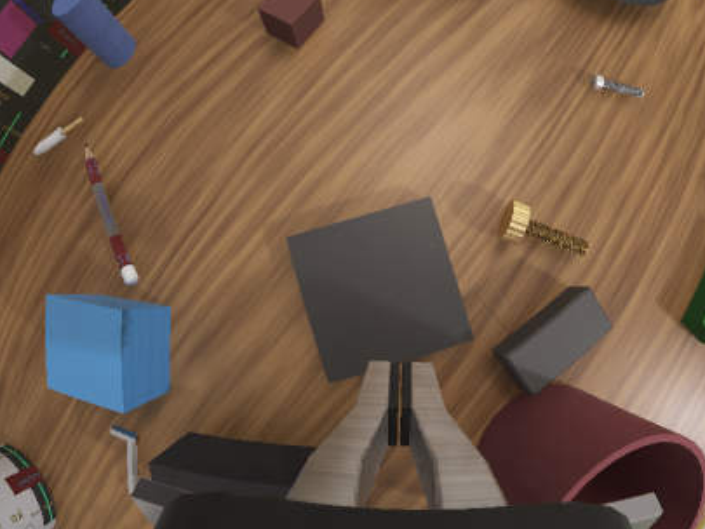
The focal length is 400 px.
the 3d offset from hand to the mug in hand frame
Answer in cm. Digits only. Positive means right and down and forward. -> +6.0, +2.9, -0.5
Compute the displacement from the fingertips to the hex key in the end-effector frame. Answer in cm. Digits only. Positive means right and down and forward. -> -14.1, +8.6, +1.4
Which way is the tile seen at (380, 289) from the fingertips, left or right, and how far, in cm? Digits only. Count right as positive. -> -1.0
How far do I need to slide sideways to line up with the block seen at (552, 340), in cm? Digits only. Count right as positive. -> +6.5
